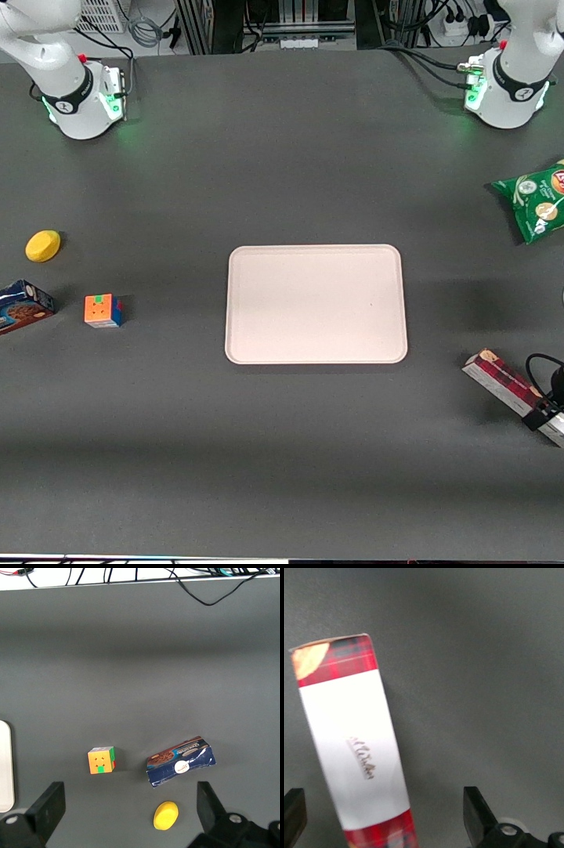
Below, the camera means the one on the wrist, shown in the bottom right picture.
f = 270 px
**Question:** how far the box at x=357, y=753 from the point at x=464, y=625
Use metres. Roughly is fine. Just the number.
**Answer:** 0.16

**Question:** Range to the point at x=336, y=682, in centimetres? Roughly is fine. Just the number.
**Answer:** 13

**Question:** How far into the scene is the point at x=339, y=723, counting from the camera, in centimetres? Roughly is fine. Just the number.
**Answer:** 13

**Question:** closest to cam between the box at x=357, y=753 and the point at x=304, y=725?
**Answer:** box at x=357, y=753

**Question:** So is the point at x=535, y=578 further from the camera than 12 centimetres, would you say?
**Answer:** yes

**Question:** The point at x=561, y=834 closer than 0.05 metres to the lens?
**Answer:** no

